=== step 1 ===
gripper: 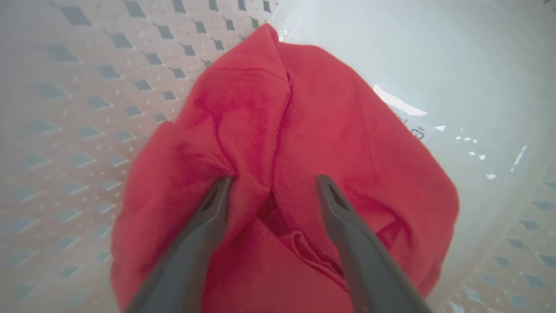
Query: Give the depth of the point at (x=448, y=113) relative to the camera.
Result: 13.7 cm
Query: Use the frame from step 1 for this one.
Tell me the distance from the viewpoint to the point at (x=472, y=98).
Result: 13.2 cm
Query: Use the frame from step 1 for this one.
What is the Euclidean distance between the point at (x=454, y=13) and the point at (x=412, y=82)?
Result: 4.4 cm
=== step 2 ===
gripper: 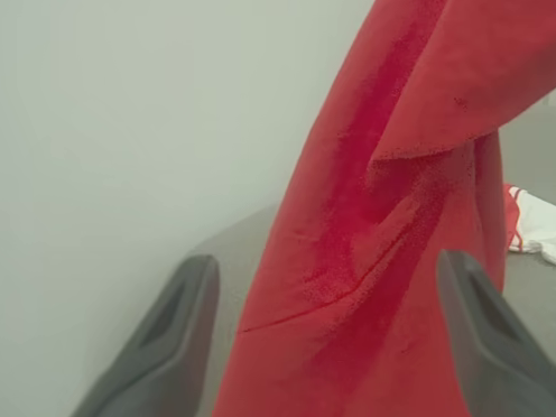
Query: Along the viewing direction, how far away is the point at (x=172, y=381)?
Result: 8.0 cm
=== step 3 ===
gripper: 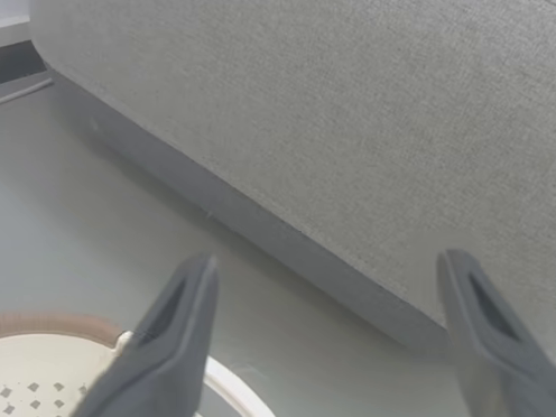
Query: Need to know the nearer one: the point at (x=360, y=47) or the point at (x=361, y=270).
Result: the point at (x=360, y=47)
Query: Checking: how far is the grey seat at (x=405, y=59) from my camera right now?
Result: 31.7 cm
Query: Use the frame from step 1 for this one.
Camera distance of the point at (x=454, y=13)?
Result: 12.1 cm
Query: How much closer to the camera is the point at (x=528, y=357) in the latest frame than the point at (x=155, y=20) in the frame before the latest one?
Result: 62.4 cm
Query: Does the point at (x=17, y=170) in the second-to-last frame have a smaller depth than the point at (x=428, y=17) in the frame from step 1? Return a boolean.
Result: false
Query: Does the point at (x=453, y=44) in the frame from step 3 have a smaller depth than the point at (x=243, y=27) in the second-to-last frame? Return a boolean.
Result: true
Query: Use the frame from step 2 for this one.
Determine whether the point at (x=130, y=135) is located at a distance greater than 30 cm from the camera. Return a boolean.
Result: true
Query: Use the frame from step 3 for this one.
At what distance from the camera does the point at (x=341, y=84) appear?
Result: 34.4 cm
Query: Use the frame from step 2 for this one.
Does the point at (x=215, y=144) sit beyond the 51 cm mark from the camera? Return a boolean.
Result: true
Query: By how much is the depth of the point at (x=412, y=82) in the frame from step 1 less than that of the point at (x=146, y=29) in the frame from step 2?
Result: 54.9 cm
